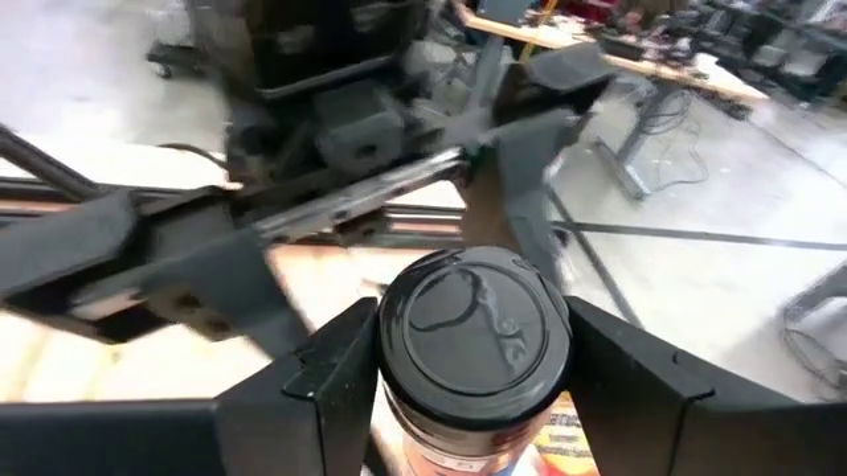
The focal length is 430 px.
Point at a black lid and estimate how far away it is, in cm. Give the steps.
Pixel: (392, 345)
Edge pixels: (380, 338), (569, 338)
Apparent size = 569 - 380 = 189 px
True size ≈ 3.9 cm
Depth = focal length * true size / apparent size = 430 * 3.9 / 189 = 8.9 cm
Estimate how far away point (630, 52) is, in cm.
205.3
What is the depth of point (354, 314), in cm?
9.3
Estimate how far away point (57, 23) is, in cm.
236.2
